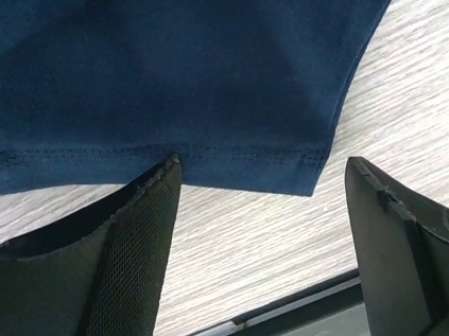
<question>In a straight line, how far is the navy t-shirt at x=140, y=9 from the fingertips? (in inches) Tell me briefly.</question>
<answer>2.6 in in a straight line.</answer>
